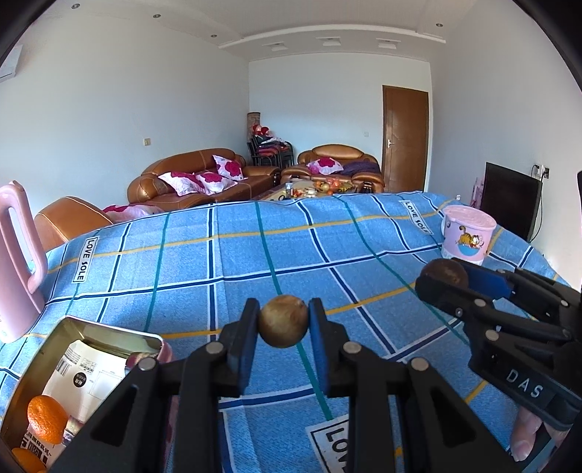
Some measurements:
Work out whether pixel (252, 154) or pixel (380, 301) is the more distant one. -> pixel (252, 154)
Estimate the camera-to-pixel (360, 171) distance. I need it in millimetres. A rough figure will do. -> 3203
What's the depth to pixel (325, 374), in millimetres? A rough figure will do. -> 67
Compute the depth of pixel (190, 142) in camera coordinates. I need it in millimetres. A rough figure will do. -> 2742
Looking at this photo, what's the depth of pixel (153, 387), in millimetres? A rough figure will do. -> 50
